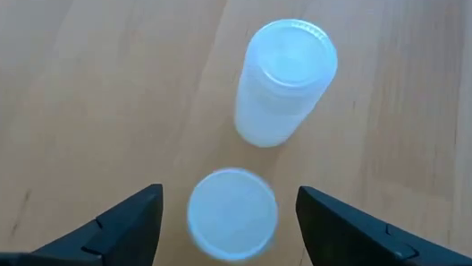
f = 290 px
To be placed on the white bottle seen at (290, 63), does the white cap seen at (232, 206) have to go down or up in the frame?
up
How should the gripper move sideways to get away from the white bottle: to the left or to the right?
left
